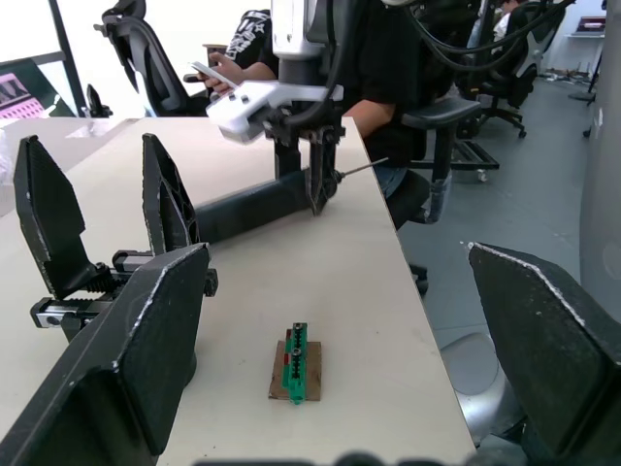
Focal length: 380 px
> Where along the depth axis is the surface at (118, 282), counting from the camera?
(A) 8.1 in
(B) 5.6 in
A
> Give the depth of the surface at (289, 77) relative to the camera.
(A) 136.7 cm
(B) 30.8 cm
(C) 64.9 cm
B
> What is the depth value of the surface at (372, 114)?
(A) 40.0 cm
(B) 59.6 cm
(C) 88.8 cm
C
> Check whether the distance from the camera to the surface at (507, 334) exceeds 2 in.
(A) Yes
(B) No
A
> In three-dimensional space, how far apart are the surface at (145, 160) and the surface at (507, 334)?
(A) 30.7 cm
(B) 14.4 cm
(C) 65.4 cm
B
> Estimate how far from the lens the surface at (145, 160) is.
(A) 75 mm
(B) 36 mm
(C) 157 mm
C
